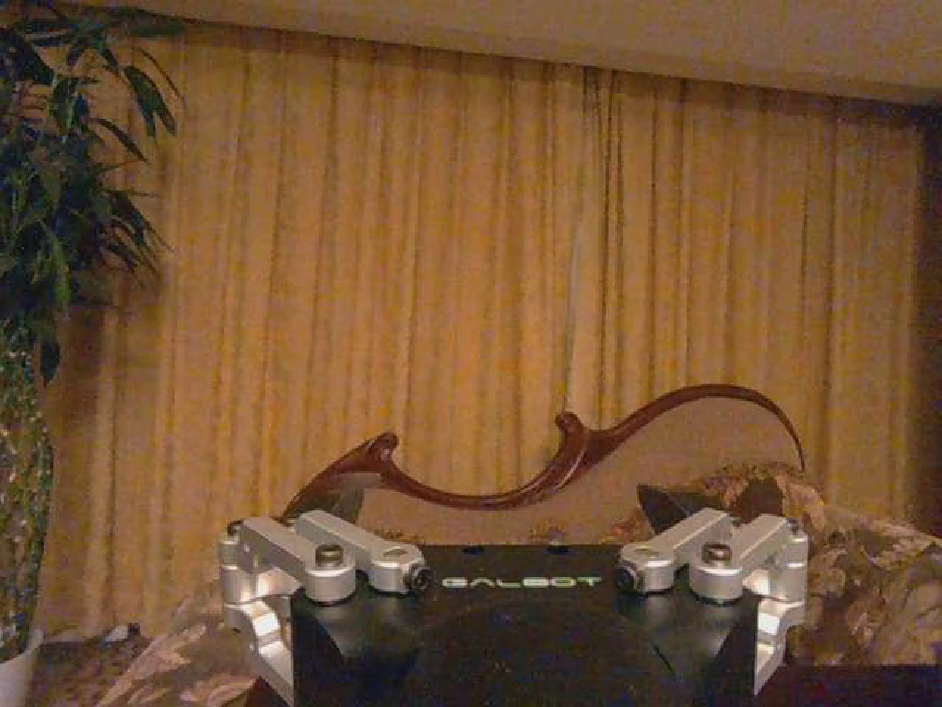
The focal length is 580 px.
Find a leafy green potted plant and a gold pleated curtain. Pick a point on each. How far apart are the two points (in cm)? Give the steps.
Leafy green potted plant: pixel (59, 223), depth: about 144.1 cm
Gold pleated curtain: pixel (443, 265), depth: about 226.8 cm
Difference in the image plane: about 92.4 cm
Depth difference = 226.8 - 144.1 = 82.7 cm
Straight-line distance = sqrt(difference in the image plane^2 + depth difference^2) = sqrt(92.4^2 + 82.7^2) = 124.0 cm
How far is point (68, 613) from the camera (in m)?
2.06
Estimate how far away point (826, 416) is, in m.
2.50
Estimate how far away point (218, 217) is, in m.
2.15
